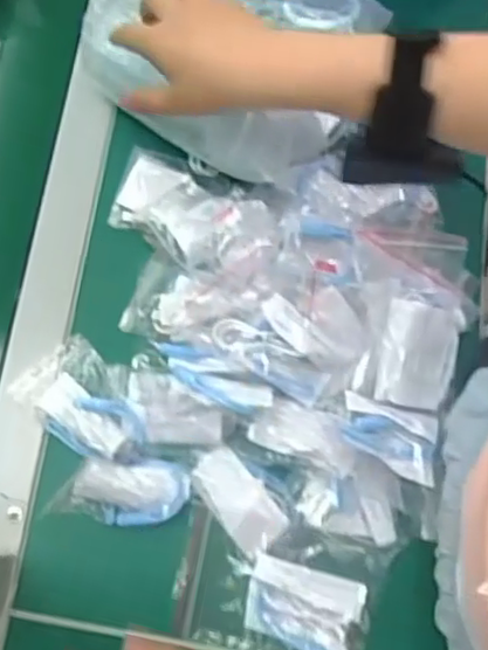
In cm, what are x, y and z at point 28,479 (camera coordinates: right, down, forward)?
(-14.9, 10.7, 50.1)

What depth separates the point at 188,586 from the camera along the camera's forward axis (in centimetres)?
49.7

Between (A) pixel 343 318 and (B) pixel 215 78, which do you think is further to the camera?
(A) pixel 343 318

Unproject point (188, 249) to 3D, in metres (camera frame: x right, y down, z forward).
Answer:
(-0.040, -0.054, 0.520)

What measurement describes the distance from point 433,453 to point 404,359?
65mm

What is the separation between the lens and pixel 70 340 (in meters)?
0.53

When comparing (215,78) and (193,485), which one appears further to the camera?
(193,485)

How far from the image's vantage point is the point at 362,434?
1.653ft

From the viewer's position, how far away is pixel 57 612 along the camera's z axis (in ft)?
1.66

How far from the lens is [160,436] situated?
50.4cm

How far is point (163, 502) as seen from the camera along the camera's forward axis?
1.602ft

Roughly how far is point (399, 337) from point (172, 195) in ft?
0.65

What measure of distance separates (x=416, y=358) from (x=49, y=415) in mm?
256

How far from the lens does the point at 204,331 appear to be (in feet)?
1.66

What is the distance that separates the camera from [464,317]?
536 millimetres

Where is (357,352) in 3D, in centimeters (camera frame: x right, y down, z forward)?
(7.6, 1.8, 50.7)

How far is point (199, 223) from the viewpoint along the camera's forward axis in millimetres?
530

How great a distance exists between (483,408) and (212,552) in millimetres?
200

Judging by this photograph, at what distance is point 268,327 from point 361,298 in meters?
0.07

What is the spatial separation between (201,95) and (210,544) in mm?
297

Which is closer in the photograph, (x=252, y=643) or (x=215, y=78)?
(x=215, y=78)
